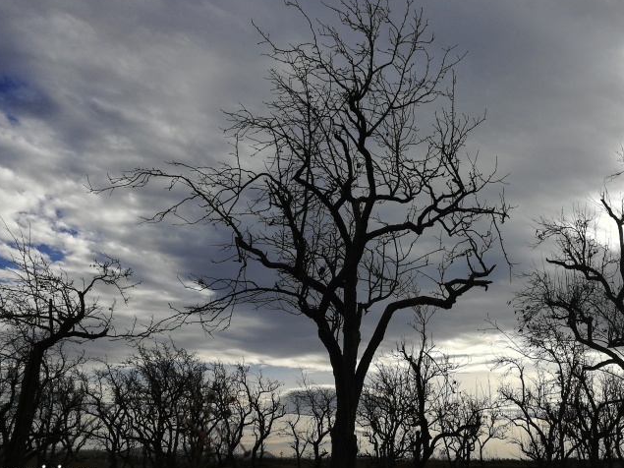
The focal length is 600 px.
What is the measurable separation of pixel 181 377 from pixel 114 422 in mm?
7697

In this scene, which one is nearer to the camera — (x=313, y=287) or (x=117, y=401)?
(x=313, y=287)

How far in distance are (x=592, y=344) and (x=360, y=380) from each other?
12.7 meters

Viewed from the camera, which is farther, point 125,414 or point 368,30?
point 125,414

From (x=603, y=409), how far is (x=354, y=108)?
1019 inches

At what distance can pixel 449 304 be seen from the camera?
34.9 ft

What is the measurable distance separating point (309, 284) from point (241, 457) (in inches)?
280

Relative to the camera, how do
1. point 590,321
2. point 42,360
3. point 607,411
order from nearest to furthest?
point 42,360 < point 590,321 < point 607,411

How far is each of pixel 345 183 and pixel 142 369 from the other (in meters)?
29.4

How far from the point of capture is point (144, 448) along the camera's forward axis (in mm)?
35870

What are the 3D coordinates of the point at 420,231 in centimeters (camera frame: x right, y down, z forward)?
(198, -5, 1073)

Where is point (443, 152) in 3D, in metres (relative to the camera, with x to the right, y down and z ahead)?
(2.37, -1.46, 10.53)

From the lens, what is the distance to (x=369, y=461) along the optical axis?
1418 inches

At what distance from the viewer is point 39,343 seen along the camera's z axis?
1451 centimetres

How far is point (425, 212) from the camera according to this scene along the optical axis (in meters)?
10.7

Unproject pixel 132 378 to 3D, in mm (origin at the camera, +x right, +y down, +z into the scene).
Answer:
(-10095, 8206, 35696)

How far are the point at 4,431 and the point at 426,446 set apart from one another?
14.4 meters

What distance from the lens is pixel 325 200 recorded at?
10.4 m

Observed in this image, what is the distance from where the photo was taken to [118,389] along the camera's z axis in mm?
35989

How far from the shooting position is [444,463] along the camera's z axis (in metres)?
62.7

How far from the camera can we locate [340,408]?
9.59 metres

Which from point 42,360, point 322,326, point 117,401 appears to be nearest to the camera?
point 322,326

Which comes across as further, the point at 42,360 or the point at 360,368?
the point at 42,360
